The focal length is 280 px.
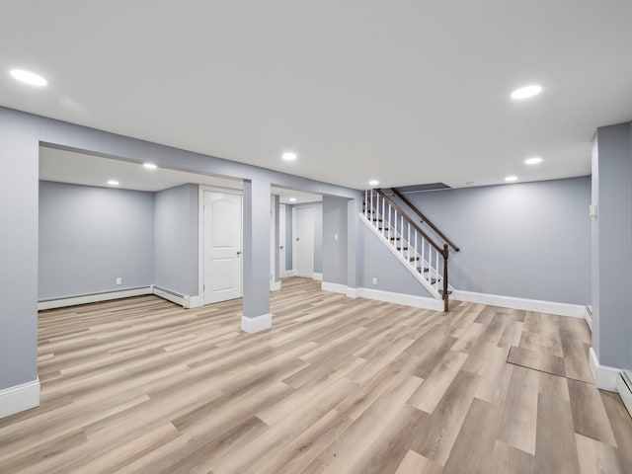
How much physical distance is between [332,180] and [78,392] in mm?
4048

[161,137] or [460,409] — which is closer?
[460,409]

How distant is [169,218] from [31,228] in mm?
3717

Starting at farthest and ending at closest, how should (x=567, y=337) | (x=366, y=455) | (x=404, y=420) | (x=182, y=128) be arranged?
(x=567, y=337) → (x=182, y=128) → (x=404, y=420) → (x=366, y=455)

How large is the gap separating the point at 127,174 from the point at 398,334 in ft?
15.4

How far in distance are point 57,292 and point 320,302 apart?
4.76 meters

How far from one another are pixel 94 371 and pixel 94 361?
0.26m

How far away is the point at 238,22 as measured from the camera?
4.06ft

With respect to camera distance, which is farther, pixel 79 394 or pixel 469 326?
pixel 469 326

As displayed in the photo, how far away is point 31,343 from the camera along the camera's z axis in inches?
84.4

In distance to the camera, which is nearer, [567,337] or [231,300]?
[567,337]

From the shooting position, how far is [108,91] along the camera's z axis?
72.2 inches

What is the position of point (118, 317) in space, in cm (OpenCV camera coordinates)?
(-315, 129, 452)

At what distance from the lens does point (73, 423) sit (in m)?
1.99

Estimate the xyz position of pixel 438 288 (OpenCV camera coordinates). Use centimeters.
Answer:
(233, 98, 536)

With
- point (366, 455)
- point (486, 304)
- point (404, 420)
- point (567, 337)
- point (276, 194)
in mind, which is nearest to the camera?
point (366, 455)

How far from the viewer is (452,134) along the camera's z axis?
104 inches

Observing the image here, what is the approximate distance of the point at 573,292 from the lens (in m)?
4.58

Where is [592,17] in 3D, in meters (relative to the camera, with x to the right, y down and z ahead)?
(1.17, -0.93, 1.20)

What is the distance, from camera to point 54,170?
4.20m

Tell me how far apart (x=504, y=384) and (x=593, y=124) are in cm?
236

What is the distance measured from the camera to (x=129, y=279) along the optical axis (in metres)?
5.94

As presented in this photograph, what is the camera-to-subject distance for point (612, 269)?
239 centimetres
